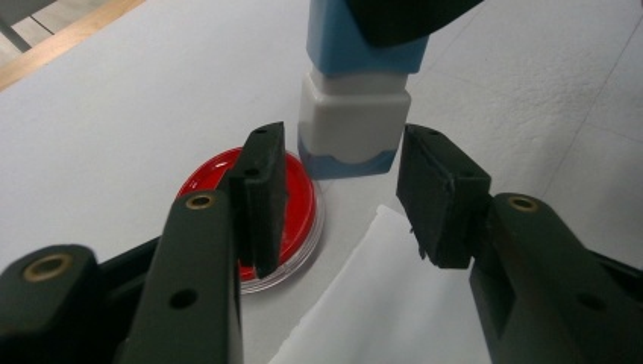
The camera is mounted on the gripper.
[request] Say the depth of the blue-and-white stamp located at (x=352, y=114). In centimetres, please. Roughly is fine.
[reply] roughly 9 centimetres
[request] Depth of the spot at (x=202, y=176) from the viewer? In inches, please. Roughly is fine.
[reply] roughly 7 inches
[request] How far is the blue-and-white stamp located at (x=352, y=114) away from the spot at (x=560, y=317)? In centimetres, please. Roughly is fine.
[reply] roughly 6 centimetres
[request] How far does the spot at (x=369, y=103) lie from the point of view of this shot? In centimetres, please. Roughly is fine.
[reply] roughly 9 centimetres
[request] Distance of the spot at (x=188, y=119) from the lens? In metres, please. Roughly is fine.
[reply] roughly 0.23 metres
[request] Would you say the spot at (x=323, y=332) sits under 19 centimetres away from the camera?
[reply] yes
